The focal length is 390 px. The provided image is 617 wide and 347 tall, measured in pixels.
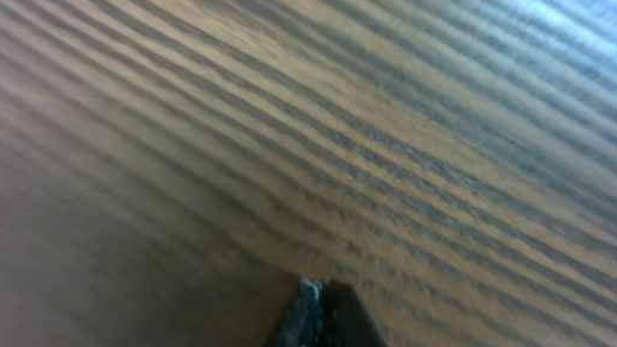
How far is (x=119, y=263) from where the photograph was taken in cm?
10.6

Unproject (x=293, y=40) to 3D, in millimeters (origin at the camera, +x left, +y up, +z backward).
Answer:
(4, 33, -95)

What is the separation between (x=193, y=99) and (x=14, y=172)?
0.059 m

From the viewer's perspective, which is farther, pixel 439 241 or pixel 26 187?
pixel 26 187

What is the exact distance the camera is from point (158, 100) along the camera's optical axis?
104 mm

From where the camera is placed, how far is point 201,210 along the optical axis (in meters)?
0.101

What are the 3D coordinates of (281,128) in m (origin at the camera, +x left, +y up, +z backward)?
(0.007, 0.011, -0.098)

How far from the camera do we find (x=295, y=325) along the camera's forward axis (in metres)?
0.071

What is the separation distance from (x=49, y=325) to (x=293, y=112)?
0.314ft

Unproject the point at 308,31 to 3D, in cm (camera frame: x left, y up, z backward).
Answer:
(0.0, 3.5, -9.4)

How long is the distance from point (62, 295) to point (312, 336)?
8.6 cm

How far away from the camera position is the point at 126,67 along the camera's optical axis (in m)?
0.105

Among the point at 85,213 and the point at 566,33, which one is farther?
the point at 85,213

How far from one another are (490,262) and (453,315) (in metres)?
0.016

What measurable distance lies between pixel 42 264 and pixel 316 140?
0.089m

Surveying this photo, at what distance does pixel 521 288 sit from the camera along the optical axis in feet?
0.297

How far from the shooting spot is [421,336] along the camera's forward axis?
0.317 ft

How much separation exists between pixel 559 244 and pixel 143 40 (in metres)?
0.116

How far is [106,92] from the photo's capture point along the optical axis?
0.107 metres

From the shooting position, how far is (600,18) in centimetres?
8.1
